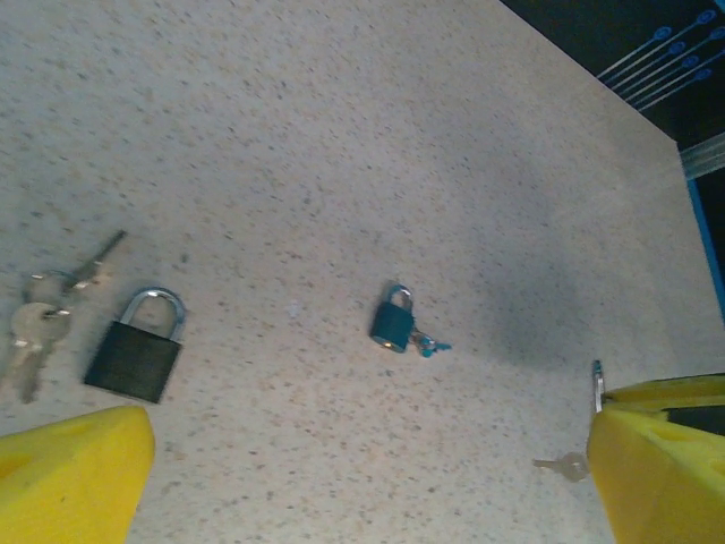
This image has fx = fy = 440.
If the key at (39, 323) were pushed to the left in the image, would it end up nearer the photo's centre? No
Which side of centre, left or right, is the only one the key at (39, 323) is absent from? Right
